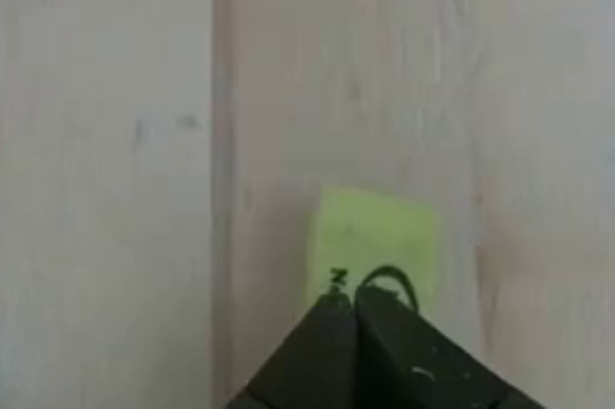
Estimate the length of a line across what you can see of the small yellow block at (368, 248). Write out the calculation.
Physical size ≈ 2.1 cm
Opposite edges: (312, 243), (437, 255)
Apparent size = √((437 − 312)² + (255 − 243)²) = 126 px
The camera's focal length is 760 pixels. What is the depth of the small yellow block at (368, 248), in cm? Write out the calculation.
Depth = focal length × physical size ÷ apparent size = 760 × 2.1 ÷ 126 = 12.7 cm
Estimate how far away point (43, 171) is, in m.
0.117
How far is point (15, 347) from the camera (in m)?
0.112
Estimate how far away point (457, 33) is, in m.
0.134
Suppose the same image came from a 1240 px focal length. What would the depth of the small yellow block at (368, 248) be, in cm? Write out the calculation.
Depth = focal length × physical size ÷ apparent size = 1240 × 2.1 ÷ 126 = 20.7 cm
